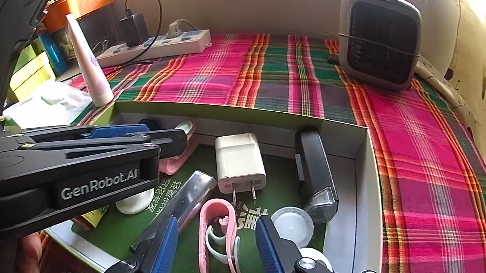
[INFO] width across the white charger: 0.03 m.
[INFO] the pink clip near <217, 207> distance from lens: 0.14 m.
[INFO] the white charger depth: 0.15 m.
